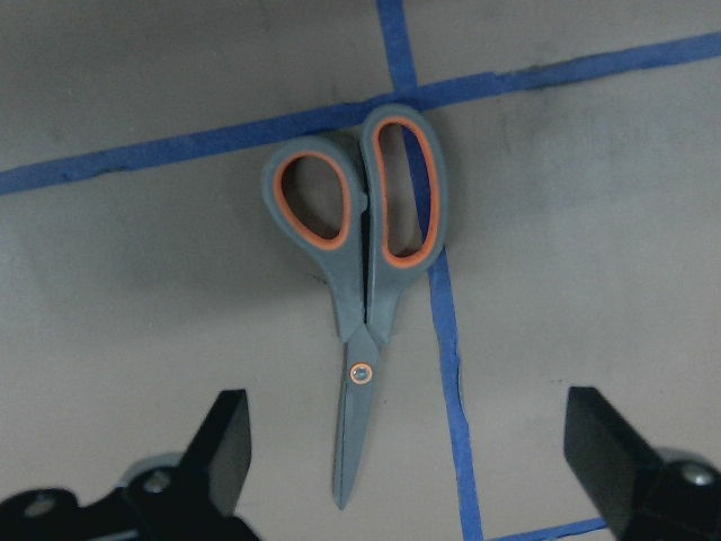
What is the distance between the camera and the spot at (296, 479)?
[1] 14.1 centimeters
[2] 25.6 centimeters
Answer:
2
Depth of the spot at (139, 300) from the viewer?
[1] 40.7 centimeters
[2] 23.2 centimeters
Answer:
2
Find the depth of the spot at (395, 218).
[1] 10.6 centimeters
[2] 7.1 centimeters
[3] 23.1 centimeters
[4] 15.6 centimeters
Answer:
3
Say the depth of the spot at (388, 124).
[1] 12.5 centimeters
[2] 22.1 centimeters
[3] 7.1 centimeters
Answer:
2
